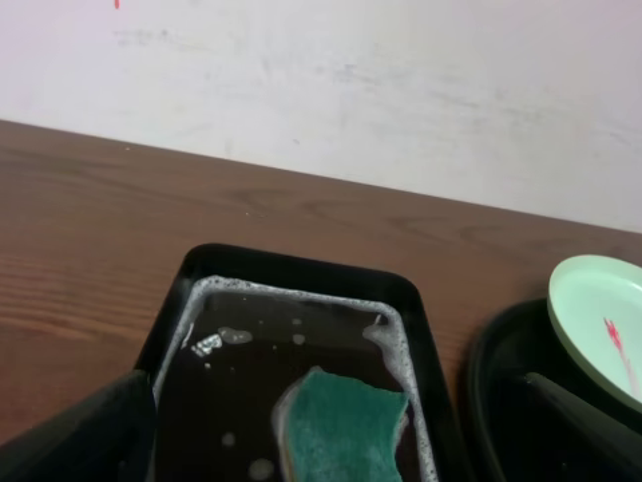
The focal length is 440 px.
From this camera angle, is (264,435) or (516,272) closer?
(264,435)

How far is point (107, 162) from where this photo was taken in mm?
513

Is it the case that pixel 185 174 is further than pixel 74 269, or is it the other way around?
pixel 185 174

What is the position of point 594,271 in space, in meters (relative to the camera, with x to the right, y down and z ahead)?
(0.287, 0.032, 0.443)

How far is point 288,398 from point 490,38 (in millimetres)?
478

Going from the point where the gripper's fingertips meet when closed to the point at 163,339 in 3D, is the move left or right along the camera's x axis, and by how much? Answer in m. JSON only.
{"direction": "left", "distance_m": 0.106}

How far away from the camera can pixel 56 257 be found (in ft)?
1.180

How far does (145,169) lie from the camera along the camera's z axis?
51.6cm

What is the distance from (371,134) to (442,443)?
15.96 inches

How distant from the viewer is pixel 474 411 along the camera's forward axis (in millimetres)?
296

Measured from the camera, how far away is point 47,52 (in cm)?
50.3

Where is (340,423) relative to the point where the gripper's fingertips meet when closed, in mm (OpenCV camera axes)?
(9, 71, 152)

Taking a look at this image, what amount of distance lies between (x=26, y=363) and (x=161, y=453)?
112 mm

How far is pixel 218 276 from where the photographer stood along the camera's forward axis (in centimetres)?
35.1

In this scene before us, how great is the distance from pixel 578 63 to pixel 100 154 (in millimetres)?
602

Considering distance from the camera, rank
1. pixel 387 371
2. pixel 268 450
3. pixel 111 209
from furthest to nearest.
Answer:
pixel 111 209
pixel 387 371
pixel 268 450

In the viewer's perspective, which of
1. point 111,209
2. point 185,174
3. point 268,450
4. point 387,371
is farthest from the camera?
point 185,174

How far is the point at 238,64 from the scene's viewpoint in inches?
20.44

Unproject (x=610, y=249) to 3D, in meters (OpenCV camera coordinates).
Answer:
(0.412, 0.012, 0.600)

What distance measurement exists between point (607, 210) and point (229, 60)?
59.4 centimetres

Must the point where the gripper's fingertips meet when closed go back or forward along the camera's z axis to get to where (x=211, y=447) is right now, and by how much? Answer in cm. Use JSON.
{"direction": "forward", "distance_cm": 14.5}

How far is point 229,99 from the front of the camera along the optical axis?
54.1 centimetres

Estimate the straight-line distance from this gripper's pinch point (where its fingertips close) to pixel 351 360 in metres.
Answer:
0.229

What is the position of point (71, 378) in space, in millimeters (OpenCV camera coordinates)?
(-154, 85, 271)

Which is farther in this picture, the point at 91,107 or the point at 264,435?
the point at 91,107

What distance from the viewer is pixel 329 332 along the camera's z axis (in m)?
0.334

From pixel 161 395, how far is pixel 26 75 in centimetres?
45.7
